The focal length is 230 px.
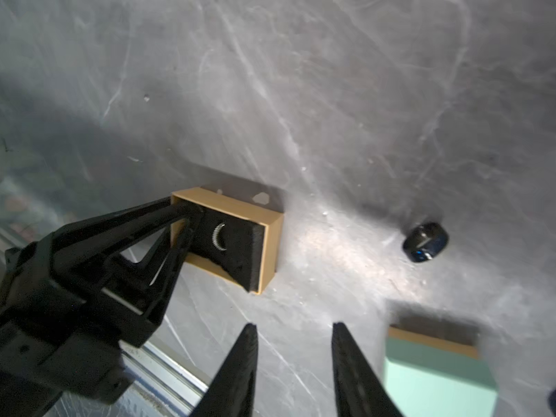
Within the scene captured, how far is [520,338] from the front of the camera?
125 millimetres

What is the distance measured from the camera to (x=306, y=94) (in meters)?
0.139

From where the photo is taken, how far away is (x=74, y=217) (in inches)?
10.65

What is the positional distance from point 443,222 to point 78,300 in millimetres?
190

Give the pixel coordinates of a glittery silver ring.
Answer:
(220, 237)

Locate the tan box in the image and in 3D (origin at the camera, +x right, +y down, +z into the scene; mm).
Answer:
(269,231), at (-5, 14, 150)

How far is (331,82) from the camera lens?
0.132m

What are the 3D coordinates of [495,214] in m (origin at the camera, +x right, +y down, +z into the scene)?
(0.112, 0.003, 0.116)

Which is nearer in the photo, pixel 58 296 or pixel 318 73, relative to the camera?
pixel 58 296

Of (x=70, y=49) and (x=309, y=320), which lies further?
(x=70, y=49)

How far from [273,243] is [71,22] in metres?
0.245

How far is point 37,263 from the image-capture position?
0.124 metres

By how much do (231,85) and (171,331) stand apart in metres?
0.231

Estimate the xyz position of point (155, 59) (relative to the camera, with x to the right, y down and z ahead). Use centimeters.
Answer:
(-9.1, -10.4, 17.7)

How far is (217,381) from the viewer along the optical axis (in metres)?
0.068

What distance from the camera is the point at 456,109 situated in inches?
4.42

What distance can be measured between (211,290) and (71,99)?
21.2 centimetres

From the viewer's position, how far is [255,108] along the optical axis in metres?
0.154

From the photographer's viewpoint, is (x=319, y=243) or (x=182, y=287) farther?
(x=182, y=287)
